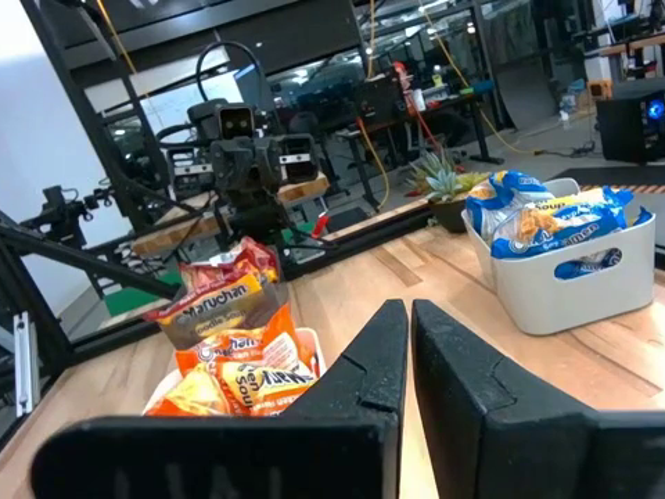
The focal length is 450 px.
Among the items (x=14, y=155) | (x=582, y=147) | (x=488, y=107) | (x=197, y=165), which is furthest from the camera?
(x=488, y=107)

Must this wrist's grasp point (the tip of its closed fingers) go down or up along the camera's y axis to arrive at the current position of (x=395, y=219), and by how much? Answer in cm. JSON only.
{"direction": "up", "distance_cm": 7.1}

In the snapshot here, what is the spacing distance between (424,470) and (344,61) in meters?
3.772

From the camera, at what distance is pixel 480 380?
0.213ft

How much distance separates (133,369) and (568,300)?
56.8cm

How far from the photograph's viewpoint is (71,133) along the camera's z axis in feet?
10.847

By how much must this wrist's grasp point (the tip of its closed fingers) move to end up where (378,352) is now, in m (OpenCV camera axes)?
(-0.012, 0.000, -0.032)

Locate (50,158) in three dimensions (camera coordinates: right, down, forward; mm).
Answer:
(-1945, -631, 3274)

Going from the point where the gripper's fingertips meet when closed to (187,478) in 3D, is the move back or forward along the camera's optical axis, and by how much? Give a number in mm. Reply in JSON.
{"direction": "back", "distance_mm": 72}

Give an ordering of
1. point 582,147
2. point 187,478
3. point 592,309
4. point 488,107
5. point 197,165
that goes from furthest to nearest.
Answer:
point 488,107, point 582,147, point 197,165, point 592,309, point 187,478

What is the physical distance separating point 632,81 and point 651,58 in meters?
0.270

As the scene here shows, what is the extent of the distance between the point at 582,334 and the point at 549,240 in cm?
8.1

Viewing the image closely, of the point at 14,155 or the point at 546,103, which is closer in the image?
the point at 14,155

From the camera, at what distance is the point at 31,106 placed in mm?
3185

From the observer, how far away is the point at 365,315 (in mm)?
504

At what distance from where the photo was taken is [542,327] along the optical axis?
380 mm

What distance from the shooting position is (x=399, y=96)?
3818 millimetres

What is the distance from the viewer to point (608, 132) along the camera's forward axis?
10.762 ft

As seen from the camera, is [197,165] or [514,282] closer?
[514,282]

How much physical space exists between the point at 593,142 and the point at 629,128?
50.2cm

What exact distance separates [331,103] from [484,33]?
1590 millimetres

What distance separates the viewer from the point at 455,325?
0.087m

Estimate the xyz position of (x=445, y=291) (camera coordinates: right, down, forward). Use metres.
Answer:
(0.125, 0.046, 0.487)

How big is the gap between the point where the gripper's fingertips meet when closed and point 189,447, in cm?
7.9

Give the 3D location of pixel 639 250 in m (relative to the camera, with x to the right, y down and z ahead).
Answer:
(0.256, 0.001, 0.352)

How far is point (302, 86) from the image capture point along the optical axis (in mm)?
3676

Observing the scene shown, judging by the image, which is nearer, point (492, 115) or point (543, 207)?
point (543, 207)
